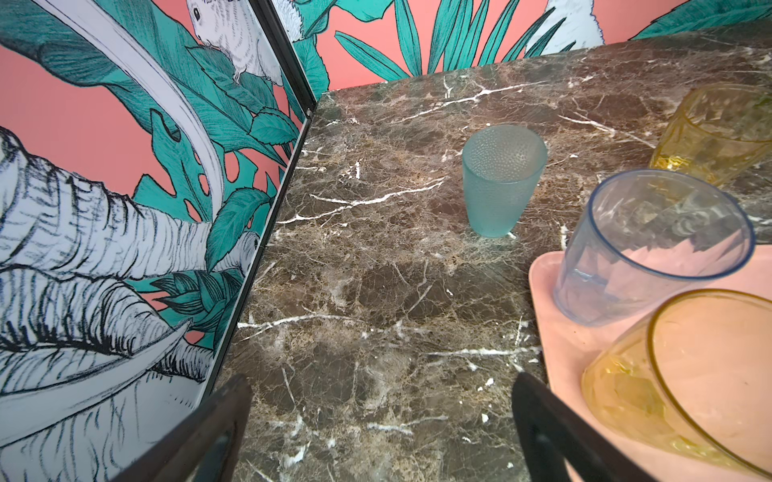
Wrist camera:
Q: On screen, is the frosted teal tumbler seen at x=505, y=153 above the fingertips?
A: Yes.
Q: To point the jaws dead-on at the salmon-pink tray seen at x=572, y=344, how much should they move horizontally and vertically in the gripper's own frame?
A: Aligning the claw with the salmon-pink tray seen at x=572, y=344 in the end effector's frame takes 7.8 in to the right and 5.1 in down.
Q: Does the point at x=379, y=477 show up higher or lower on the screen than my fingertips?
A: The point at x=379, y=477 is lower in the image.
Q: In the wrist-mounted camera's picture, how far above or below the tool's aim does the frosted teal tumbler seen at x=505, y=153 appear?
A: I'd say 1.3 in up.
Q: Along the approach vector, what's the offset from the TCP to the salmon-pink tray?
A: 5.2 in in the pointing direction.
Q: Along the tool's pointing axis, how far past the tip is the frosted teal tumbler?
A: About 8.6 in, forward only.
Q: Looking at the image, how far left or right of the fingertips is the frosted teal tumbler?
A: Roughly 5.3 in to the right for the frosted teal tumbler.
